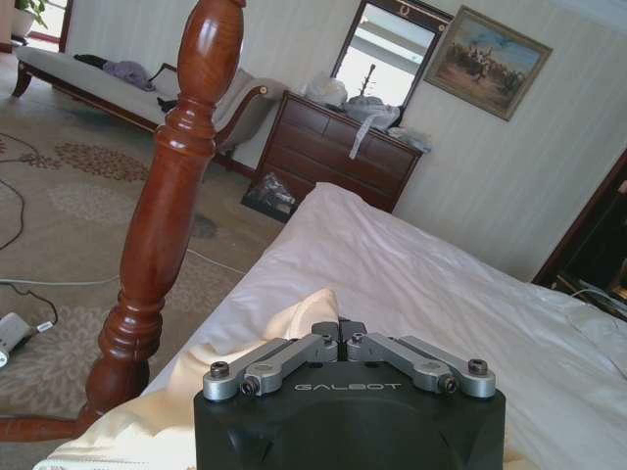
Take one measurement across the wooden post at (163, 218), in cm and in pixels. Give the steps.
Physical size ~ 8.6 cm
Edges: (136, 211), (191, 226)
Apparent size = sqrt((191 - 136)**2 + (226 - 211)**2) = 57 px
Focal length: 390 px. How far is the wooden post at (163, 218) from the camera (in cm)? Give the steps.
Depth = focal length * physical size / apparent size = 390 * 8.6 / 57 = 58.8 cm
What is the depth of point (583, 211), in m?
3.354
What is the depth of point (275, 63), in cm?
336.2
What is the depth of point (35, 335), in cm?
115.3
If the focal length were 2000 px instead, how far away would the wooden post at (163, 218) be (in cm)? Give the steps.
Depth = focal length * physical size / apparent size = 2000 * 8.6 / 57 = 301.8 cm
